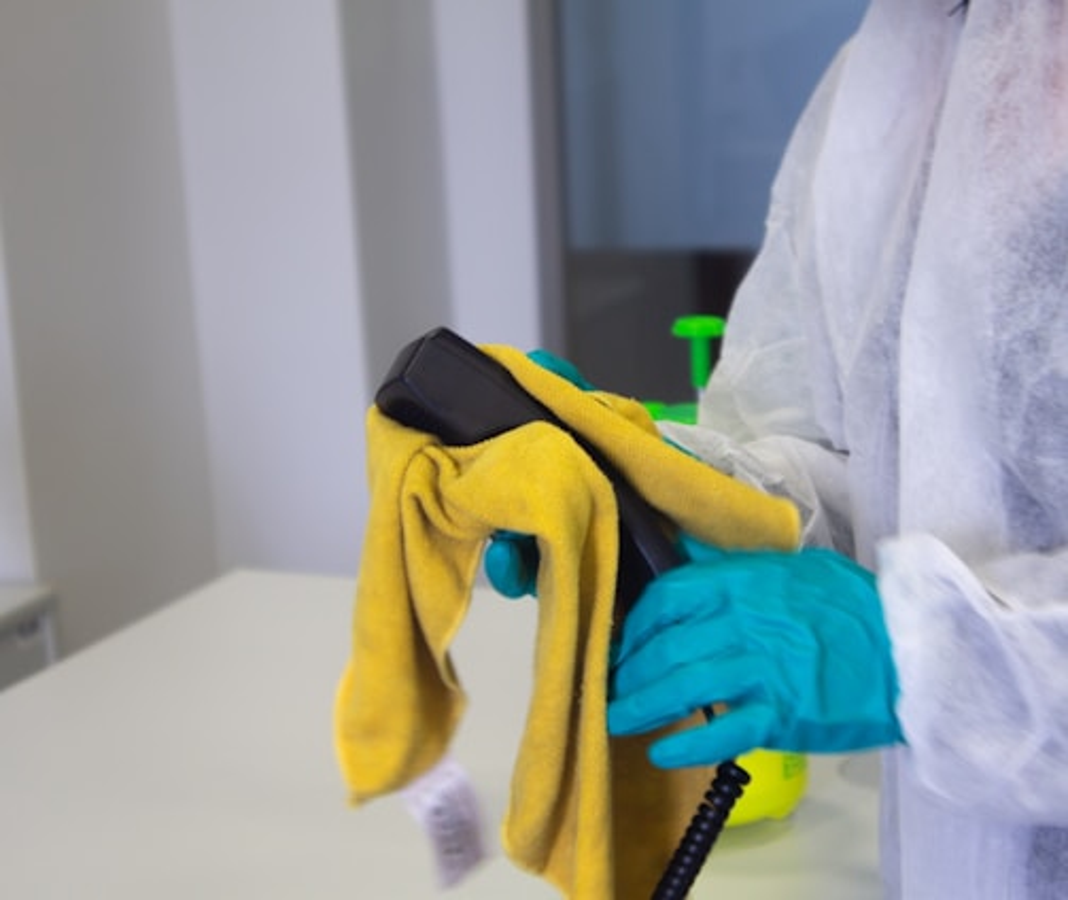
Distance from camera: which is greater, the yellow plastic container seen at (x=769, y=786) or the point at (x=438, y=586)?
Options: the yellow plastic container seen at (x=769, y=786) | the point at (x=438, y=586)
the yellow plastic container seen at (x=769, y=786)
The green plastic object seen at (x=697, y=366) is it farther from camera than the teal rubber glove seen at (x=756, y=659)?
Options: No | Yes
Yes
For this image, determine the depth of the white care label tag seen at (x=449, y=820).
Options: 1073 millimetres | 734 millimetres
1073 millimetres
From where the camera stands, is the point at (x=270, y=616) or the point at (x=776, y=516) closer?
Options: the point at (x=270, y=616) | the point at (x=776, y=516)
the point at (x=776, y=516)
How far does the point at (x=776, y=516) sit from the green plastic object seen at (x=697, y=366)?
Options: 751 millimetres | 495 millimetres | 1139 millimetres
495 millimetres
What's the depth to the point at (x=816, y=625)?
Options: 1011 millimetres | 526 millimetres
1011 millimetres
distance from the yellow plastic container seen at (x=769, y=786) to the teal rubber glove seen at (x=756, y=659)?
Options: 352 millimetres | 227 millimetres
352 millimetres
